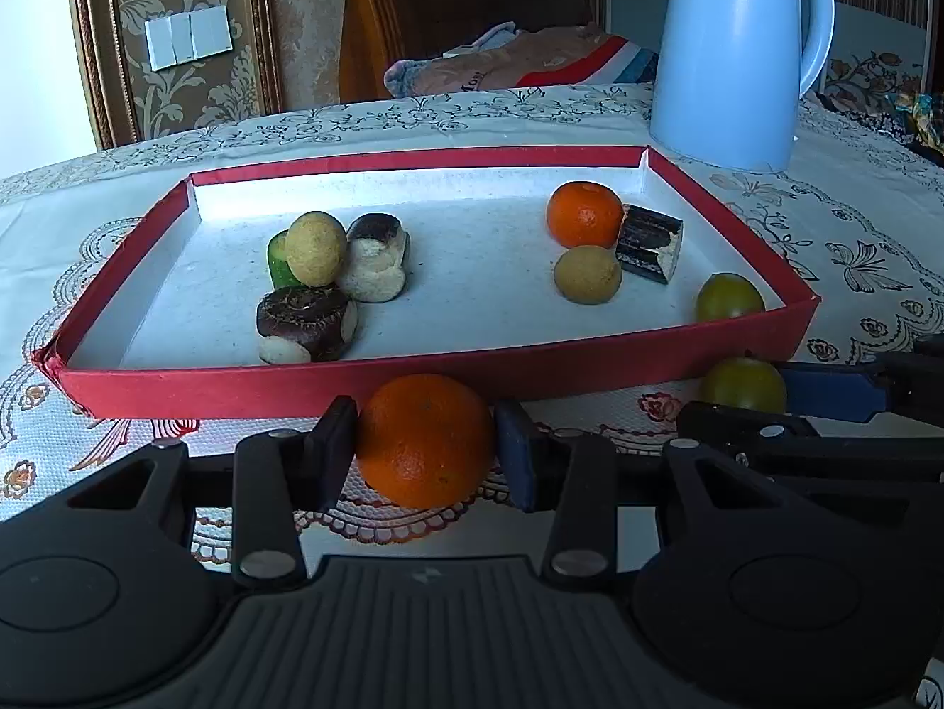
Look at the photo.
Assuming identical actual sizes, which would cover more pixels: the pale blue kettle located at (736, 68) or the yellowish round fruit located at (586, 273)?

The yellowish round fruit.

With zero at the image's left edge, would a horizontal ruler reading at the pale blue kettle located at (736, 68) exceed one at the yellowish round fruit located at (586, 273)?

Yes.

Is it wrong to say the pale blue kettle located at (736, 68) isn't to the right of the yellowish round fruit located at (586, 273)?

Yes.

